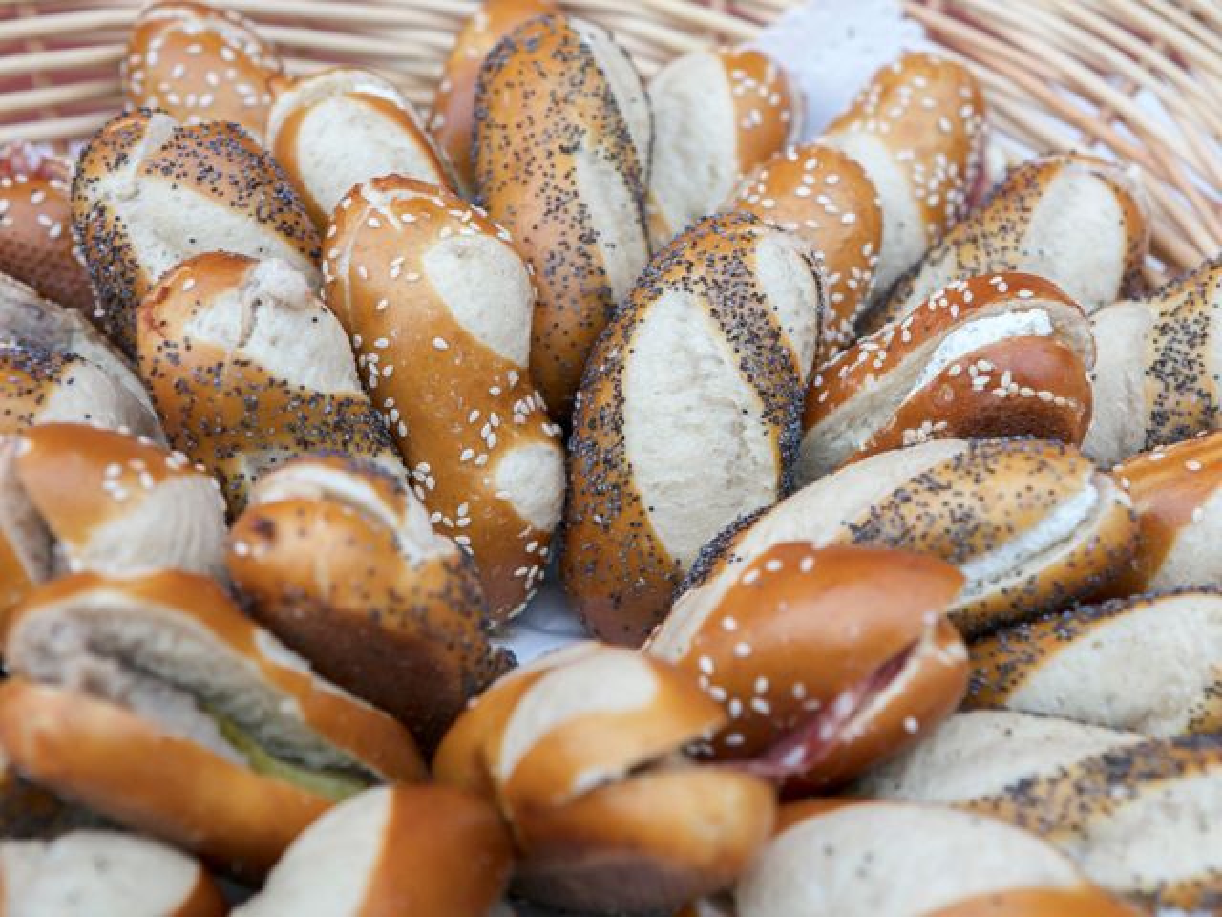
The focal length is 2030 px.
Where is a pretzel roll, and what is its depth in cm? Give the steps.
Location: (955, 520)
Edge pixels: (703, 551), (1131, 516)
Apparent size = √((1131 - 703)² + (551 - 516)²) = 429 px
True size ≈ 9.0 cm
Distance from the camera = focal length · true size / apparent size = 2030 · 9.0 / 429 = 42.6 cm
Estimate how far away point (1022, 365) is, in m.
0.45
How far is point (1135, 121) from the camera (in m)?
0.56
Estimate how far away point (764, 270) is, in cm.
47.6
